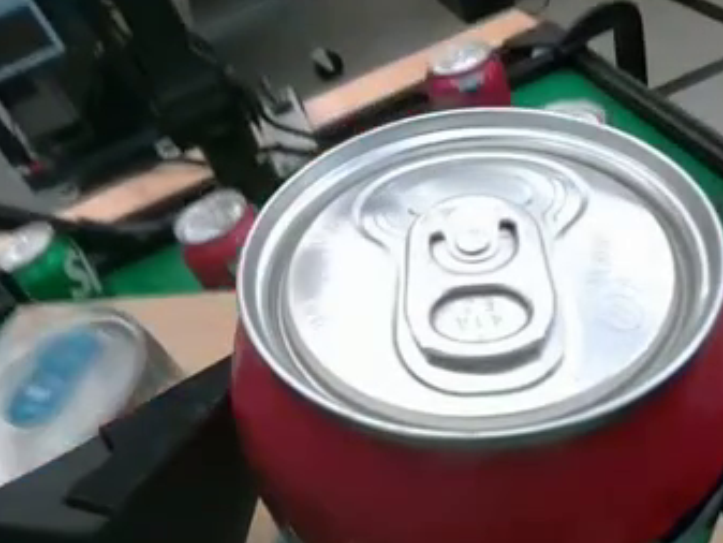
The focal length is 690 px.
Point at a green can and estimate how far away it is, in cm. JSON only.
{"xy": [43, 262], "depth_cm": 52.9}
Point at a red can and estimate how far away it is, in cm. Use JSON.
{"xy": [215, 222], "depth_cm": 48.2}
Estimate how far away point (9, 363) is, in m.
0.163
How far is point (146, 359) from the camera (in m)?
0.153
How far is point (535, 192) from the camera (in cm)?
8.3
